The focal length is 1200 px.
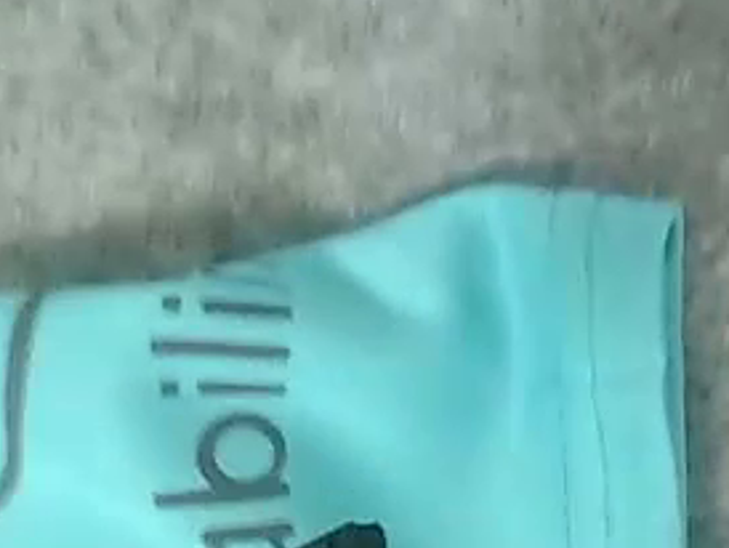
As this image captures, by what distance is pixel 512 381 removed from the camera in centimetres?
17.6

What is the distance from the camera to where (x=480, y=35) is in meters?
0.174

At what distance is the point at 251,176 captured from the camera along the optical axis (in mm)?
181

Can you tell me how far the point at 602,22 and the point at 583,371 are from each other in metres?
0.050

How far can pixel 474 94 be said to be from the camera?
17.6 centimetres

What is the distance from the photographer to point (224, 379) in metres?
0.177

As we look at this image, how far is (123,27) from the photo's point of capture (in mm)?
180

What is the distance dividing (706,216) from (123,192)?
8.6 cm

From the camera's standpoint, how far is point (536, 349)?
0.174 m

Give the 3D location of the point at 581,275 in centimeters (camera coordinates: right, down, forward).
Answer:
(3.1, 0.0, 17.2)

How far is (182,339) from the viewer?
0.178 meters

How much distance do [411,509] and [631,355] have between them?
0.133 feet

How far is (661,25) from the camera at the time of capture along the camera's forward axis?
17.1cm

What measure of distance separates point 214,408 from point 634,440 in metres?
0.062

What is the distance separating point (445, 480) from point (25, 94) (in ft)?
0.275

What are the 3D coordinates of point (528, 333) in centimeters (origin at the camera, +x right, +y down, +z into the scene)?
(2.4, 0.9, 17.4)

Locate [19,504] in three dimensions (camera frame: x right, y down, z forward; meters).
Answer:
(-0.052, 0.035, 0.184)
